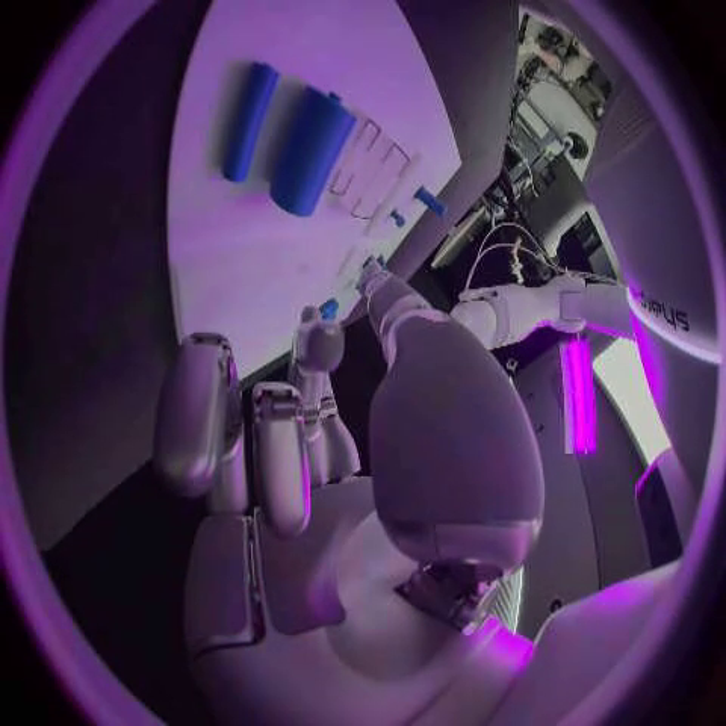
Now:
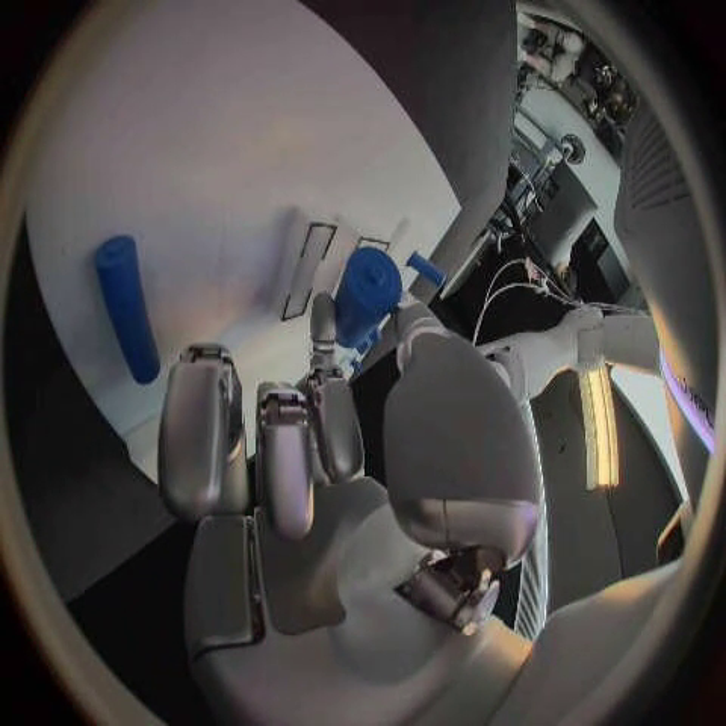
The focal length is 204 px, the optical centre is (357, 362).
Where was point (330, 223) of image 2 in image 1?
[378, 124]
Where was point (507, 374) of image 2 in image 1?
[493, 313]
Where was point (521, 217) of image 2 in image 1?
[516, 194]
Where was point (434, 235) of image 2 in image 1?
[439, 181]
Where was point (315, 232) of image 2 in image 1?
[368, 126]
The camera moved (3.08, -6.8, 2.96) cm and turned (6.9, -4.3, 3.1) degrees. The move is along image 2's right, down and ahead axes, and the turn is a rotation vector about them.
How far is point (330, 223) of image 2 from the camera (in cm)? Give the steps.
In image 1: (378, 124)
Lens distortion: too large to triangulate
Depth by eye ~ 9.5 cm
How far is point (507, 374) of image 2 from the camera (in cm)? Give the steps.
In image 1: (493, 313)
Lens distortion: too large to triangulate
Depth by eye ~ 31.2 cm
